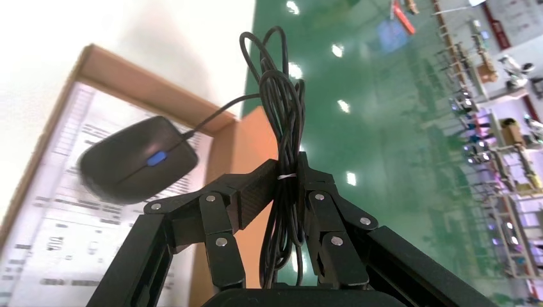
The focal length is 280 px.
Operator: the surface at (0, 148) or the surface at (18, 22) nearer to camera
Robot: The surface at (0, 148)
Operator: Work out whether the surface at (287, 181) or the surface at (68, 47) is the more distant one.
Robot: The surface at (68, 47)
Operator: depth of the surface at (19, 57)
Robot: 258 millimetres
